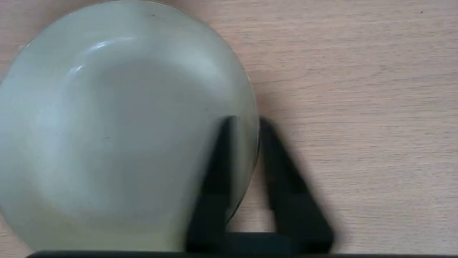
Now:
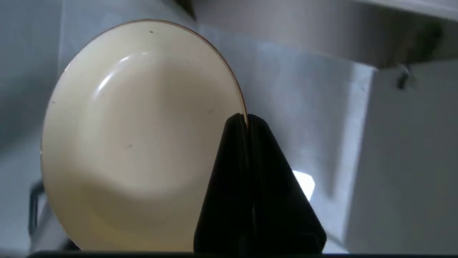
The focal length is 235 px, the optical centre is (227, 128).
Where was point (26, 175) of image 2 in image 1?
out of view
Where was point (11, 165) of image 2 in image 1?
out of view
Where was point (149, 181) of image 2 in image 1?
out of view
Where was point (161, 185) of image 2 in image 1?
out of view
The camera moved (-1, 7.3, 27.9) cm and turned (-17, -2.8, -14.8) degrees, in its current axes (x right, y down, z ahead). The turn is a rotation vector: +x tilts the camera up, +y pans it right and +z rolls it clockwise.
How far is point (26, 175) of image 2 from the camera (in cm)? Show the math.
In image 1: out of view, so can't triangulate
Estimated depth ≈ 69.8 cm
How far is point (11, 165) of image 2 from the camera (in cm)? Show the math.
In image 1: out of view, so can't triangulate
Estimated depth ≈ 64.3 cm
